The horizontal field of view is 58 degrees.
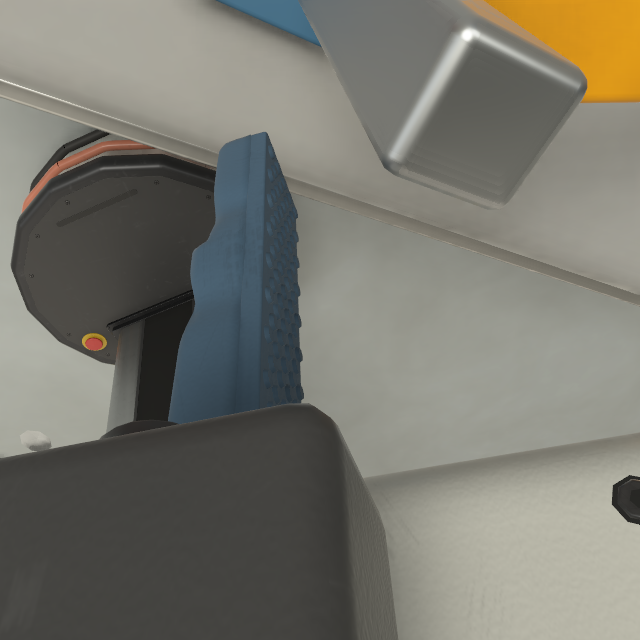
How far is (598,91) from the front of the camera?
0.527 feet

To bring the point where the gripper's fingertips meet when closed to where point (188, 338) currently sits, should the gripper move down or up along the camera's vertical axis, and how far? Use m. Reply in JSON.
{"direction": "down", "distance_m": 0.037}

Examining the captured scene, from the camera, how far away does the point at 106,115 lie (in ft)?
1.212

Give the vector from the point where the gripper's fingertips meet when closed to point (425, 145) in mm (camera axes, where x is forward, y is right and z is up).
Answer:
(-28, 27, -3)

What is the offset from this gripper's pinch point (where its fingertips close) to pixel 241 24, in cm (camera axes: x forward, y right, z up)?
(17.1, -3.3, 12.0)

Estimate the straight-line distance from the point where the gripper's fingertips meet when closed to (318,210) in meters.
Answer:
1.234

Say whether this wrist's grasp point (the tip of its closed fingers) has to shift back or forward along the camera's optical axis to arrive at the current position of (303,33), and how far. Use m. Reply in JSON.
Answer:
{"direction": "forward", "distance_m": 0.162}

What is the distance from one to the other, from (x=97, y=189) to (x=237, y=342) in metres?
0.979

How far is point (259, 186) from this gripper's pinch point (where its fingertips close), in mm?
23

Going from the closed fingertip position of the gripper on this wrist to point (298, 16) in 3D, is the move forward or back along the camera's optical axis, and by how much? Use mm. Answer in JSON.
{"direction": "forward", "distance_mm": 157}

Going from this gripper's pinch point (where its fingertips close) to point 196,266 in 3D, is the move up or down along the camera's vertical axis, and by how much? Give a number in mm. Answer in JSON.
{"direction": "down", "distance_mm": 25}

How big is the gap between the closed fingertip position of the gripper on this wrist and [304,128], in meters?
0.229

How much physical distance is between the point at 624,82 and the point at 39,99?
330 mm

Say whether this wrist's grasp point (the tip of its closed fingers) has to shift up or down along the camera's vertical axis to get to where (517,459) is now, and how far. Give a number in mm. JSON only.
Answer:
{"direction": "down", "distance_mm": 47}

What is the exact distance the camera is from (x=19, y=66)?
0.998ft

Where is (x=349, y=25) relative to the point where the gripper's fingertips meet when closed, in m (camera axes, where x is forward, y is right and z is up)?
(0.008, 0.015, 0.037)

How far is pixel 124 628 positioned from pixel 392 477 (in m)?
0.032

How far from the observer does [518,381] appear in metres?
1.896

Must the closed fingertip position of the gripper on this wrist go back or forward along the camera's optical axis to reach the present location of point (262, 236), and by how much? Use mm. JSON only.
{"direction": "back", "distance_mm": 31}

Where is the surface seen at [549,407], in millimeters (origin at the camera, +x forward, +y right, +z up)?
(2022, 798, -304)
